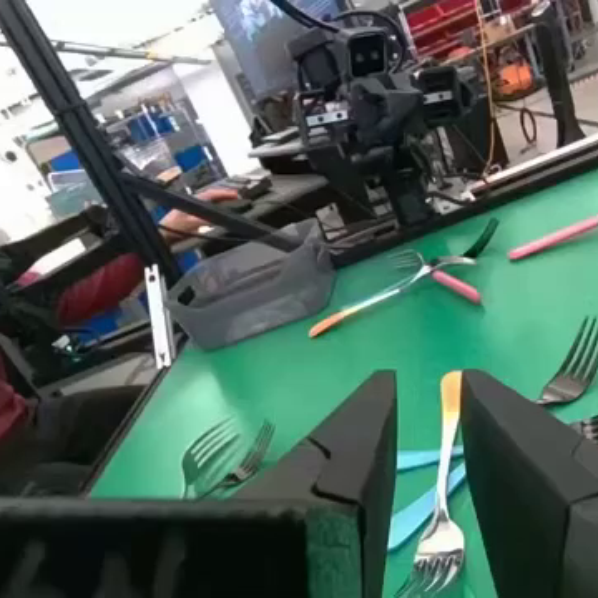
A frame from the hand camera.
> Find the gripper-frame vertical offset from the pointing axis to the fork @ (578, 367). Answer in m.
0.113 metres down
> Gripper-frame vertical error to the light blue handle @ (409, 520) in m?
0.166 metres down
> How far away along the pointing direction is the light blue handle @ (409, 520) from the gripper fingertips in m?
0.145 metres
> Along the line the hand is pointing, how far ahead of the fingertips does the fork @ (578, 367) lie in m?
0.230 metres
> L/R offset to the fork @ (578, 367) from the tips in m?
0.126 metres right
